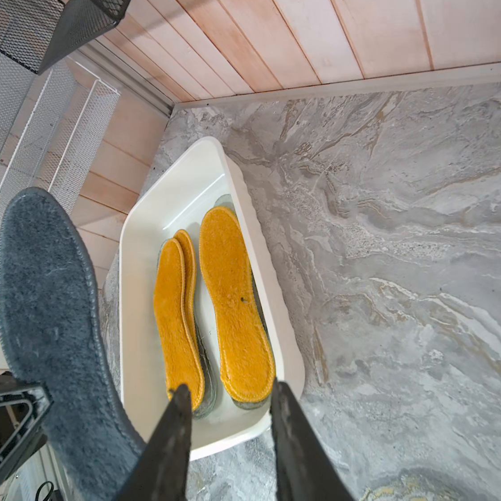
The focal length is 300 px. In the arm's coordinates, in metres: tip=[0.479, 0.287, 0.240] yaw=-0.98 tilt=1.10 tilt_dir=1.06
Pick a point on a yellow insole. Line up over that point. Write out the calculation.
Yellow insole: pixel (247, 362)
Where the gripper would land: (414, 394)
Error right in the image ~ -0.151 m
Error up in the image ~ 0.026 m
Image right, in the arm's axes = (cos(yaw), sin(yaw)) = (cos(-0.98), sin(-0.98)) = (0.557, -0.830)
Image up, in the arm's axes = (-sin(yaw), cos(yaw)) = (0.830, 0.557)
Move = error right * image right + error up * image up = -0.151 * (0.557, -0.830) + 0.026 * (0.830, 0.557) = (-0.063, 0.140) m
Target = tip + move = (0.479, 0.287) + (-0.063, 0.140) = (0.416, 0.427) m
Length of the move = sqrt((-0.063)**2 + 0.140**2) = 0.154 m
Lined up already (within 0.02 m)? 0.154 >= 0.02, so no
